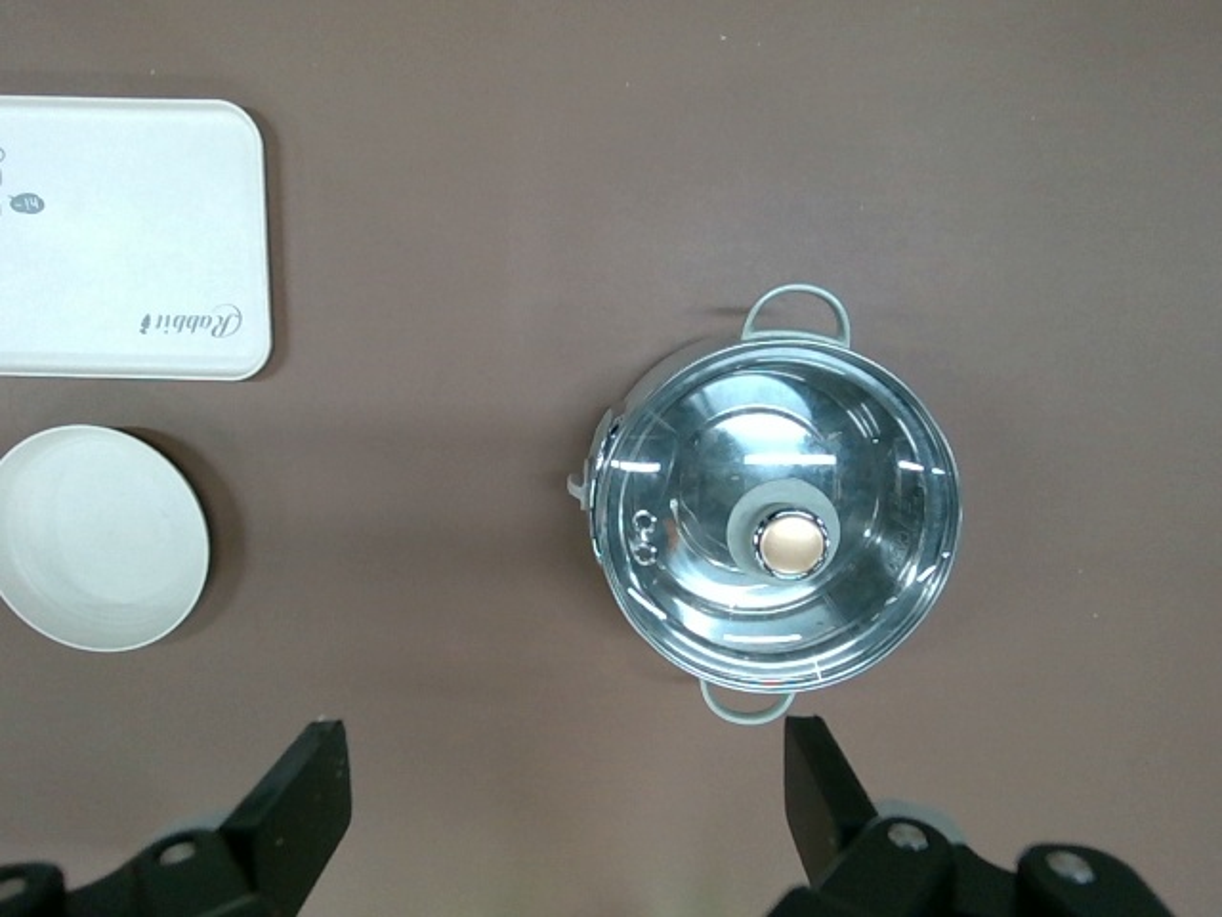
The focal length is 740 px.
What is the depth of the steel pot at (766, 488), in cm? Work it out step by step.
Physical size ≈ 24.1 cm
Edge pixels: (630, 622), (914, 396)
Size in pixels = √((914 − 630)² + (622 − 396)²) = 363 px
Depth = focal length × physical size / size in pixels = 740 × 24.1 / 363 = 49.1 cm
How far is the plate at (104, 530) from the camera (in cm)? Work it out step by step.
Physical size ≈ 19.6 cm
Edge pixels: (105, 428), (105, 650)
Size in pixels = 650 − 428 = 222 px
Depth = focal length × physical size / size in pixels = 740 × 19.6 / 222 = 65.3 cm
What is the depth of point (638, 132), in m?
0.58
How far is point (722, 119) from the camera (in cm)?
57.2
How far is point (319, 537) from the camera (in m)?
0.64
